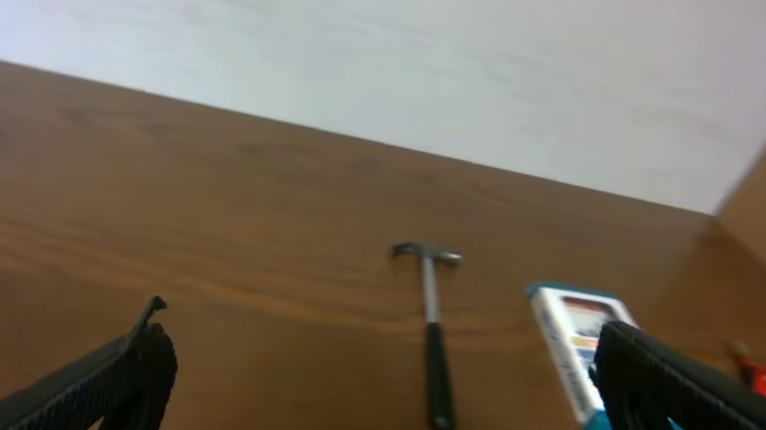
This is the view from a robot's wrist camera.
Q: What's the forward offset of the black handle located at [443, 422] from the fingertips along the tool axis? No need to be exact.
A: roughly 114 mm
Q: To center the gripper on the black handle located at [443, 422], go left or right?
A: right
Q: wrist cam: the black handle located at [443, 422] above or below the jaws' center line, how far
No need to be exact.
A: down: 163 mm
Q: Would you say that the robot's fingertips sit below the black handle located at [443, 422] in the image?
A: no
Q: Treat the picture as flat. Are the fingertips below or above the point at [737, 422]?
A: above
